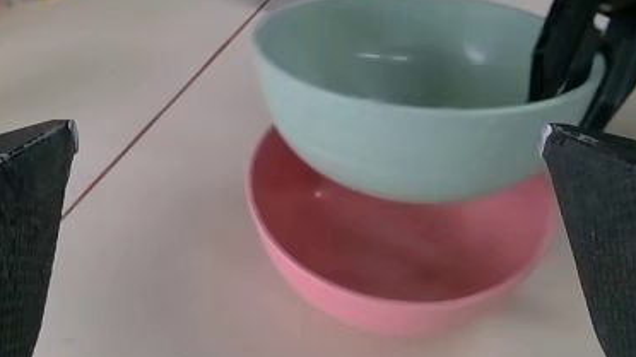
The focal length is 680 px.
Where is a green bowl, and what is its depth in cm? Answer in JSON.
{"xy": [397, 91], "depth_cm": 32.0}
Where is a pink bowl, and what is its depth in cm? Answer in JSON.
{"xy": [404, 270], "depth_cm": 28.4}
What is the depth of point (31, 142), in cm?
8.6
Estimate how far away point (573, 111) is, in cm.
23.2
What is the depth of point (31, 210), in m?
0.083
